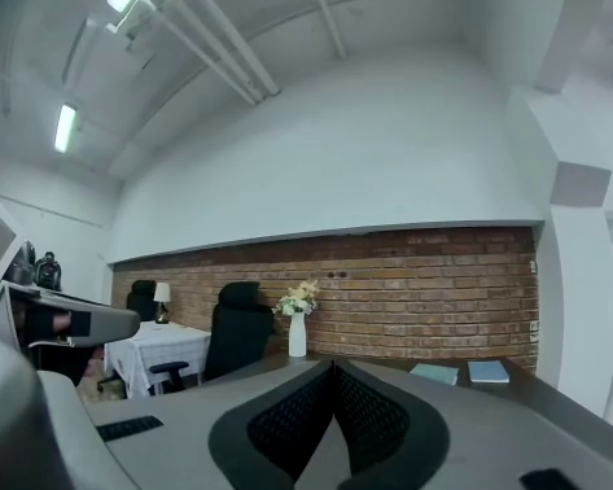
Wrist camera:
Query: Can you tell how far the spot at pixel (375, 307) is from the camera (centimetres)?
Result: around 95.1 centimetres
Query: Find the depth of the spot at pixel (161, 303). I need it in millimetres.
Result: around 1644 millimetres
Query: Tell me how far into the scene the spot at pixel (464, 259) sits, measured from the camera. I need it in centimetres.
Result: around 80.2 centimetres
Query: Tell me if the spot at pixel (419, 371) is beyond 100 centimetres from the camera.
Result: no
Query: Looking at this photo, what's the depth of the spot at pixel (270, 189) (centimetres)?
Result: around 127.9 centimetres
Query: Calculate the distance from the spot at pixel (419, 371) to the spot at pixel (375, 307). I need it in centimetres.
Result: around 40.7 centimetres
